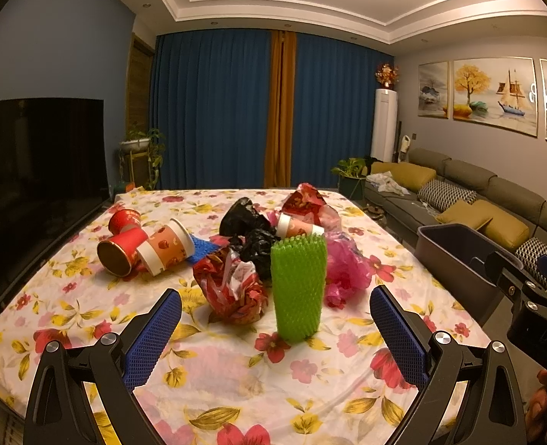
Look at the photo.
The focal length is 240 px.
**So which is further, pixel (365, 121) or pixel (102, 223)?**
I'd go with pixel (365, 121).

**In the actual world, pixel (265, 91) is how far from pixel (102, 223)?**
Just about 294 cm.

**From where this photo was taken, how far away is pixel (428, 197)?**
I'd say 197 cm.

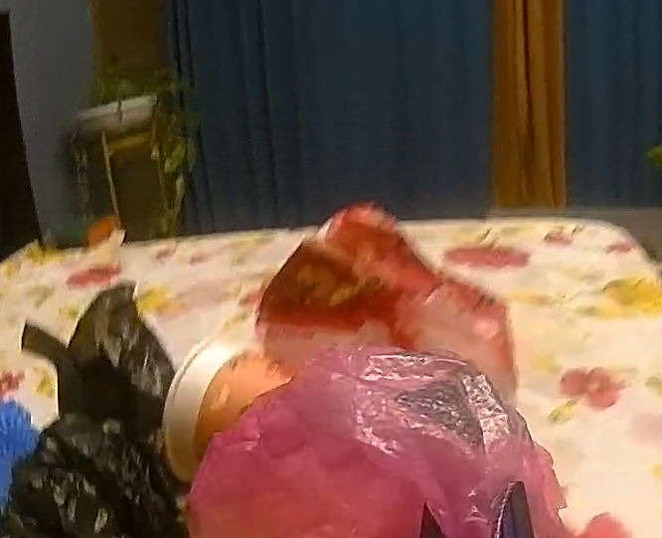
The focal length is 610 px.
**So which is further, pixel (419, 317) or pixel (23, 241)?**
I'd go with pixel (23, 241).

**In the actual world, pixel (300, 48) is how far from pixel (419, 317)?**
Just about 293 cm.

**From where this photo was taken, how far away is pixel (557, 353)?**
I'd say 37 cm.

